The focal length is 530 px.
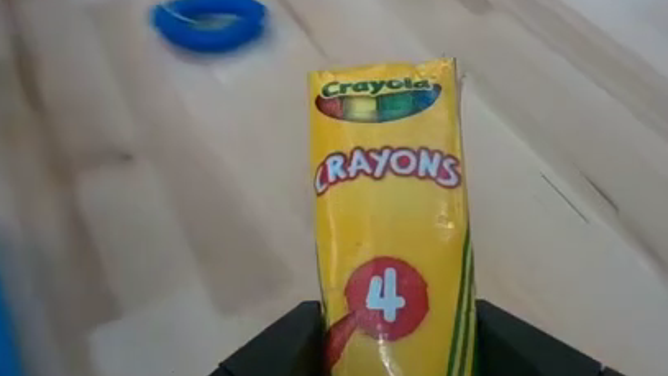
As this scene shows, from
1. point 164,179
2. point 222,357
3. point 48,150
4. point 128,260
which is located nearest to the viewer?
point 222,357

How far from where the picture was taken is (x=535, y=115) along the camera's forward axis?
0.217 meters

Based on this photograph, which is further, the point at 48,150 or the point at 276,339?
the point at 48,150

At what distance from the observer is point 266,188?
21.3cm

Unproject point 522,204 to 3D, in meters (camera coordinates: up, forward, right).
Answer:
(-0.006, 0.192, 0.069)

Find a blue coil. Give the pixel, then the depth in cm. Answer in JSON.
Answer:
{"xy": [209, 18], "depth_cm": 28.0}

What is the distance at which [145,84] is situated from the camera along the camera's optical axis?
0.261 m

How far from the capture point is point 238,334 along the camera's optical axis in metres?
0.177

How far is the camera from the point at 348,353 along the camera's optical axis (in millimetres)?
83

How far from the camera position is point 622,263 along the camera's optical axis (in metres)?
0.173

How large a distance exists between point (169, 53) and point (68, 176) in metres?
0.082

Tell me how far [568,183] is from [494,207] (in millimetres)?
30

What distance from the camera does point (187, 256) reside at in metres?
0.199

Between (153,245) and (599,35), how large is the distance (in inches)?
8.39

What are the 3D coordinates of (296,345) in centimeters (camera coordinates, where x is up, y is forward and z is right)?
(-2.4, 8.0, -0.6)

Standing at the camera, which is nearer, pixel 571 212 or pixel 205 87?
pixel 571 212

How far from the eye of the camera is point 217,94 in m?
0.250

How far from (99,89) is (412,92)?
0.697 feet
